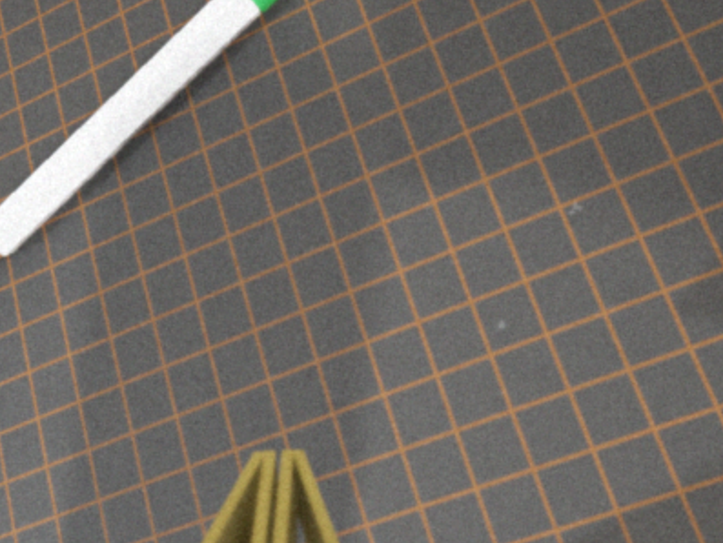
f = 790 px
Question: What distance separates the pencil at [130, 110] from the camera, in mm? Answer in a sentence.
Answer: The pencil at [130, 110] has a depth from the camera of 190 millimeters.

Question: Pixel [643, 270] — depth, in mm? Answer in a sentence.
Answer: Pixel [643, 270] sits 155 millimeters from the camera.

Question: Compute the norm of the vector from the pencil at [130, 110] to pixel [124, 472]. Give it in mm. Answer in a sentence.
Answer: The straight-line distance between the pencil at [130, 110] and pixel [124, 472] is 85 millimeters.

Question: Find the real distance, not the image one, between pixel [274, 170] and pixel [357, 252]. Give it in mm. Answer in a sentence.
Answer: Between pixel [274, 170] and pixel [357, 252], the distance is 30 millimeters.

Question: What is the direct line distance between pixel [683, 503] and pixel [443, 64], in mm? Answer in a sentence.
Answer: Going straight from pixel [683, 503] to pixel [443, 64] covers 104 millimeters.

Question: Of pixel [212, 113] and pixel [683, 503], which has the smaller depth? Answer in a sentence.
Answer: Of pixel [683, 503] and pixel [212, 113], the one nearer the lens is pixel [683, 503].

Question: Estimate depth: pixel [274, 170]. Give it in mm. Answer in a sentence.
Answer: The camera is separated from pixel [274, 170] by 185 millimeters.

